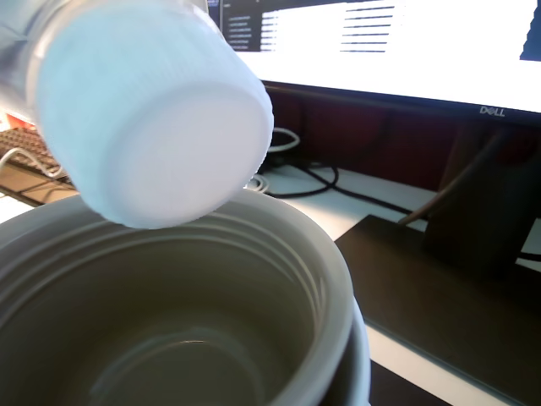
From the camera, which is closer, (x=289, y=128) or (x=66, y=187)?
(x=66, y=187)

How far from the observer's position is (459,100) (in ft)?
0.583

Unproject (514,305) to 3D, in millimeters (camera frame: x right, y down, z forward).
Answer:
(196, 76, 226)

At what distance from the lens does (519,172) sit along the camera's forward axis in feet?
0.724

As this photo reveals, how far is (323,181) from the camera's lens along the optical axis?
45.4cm

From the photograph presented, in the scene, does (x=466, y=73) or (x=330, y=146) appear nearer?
(x=466, y=73)

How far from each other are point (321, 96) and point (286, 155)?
26.1 centimetres

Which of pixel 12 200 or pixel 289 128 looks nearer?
pixel 12 200

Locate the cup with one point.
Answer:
(169,337)

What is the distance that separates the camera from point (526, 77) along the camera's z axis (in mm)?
153

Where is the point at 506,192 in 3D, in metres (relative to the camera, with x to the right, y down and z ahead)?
(0.191, -0.016, 0.229)

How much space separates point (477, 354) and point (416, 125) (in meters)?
0.347

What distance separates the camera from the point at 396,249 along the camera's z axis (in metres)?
0.291

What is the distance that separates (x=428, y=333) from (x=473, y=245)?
10.4cm

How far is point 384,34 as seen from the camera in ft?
0.657

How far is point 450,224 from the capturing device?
26.5 centimetres

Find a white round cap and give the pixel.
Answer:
[152, 118]

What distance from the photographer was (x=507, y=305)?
226 millimetres

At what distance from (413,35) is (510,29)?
5.4cm
